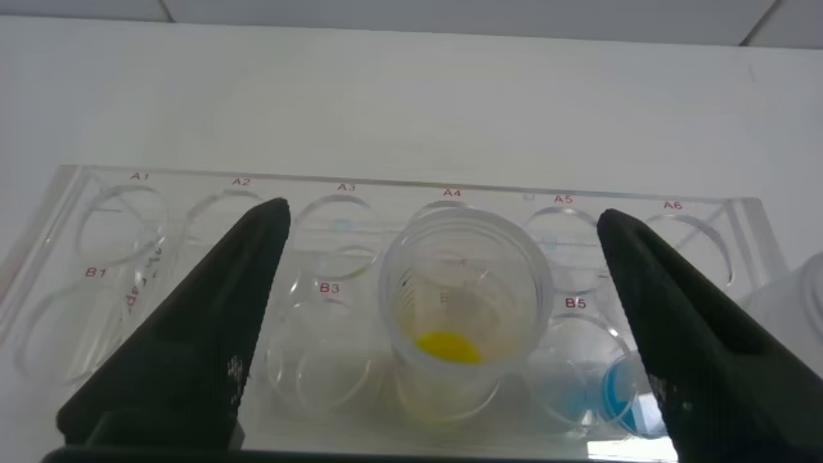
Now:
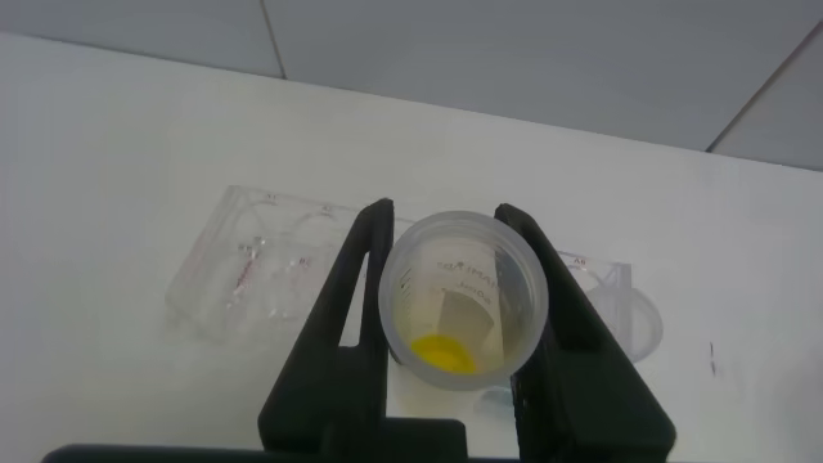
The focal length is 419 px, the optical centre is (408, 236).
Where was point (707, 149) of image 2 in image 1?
[743, 42]
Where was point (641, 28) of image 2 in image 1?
out of view
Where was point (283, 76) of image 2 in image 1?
[167, 18]
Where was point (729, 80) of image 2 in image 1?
out of view
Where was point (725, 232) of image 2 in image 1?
[793, 141]
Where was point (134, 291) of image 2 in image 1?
out of view
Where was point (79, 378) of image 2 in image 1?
out of view
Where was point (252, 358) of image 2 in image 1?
hidden
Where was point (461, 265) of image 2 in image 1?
moved
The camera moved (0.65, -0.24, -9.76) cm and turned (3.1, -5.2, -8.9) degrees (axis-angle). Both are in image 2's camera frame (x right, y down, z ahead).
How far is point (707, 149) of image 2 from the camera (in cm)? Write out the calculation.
Same point in image 1: (743, 42)
Lens distortion: small
With the camera's turn undone = (743, 42) rotated by (-3.1, 5.2, 8.9) degrees = (829, 114)
Parallax in x = 829 - 707 = 122 px
Pixels from centre = 829 - 408 = 421 px
Depth = (focal length × move right - pixels from centre × move ahead) / parallax = (419 × 0.65 - 421 × (-9.76)) / 122 = (272.35 - (-4108.96)) / 122 = 4381.31 / 122 = 35.9 cm
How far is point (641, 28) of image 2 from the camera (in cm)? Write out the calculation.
Same point in image 1: out of view, so can't triangulate
Depth by eye ≈ 29.2 cm
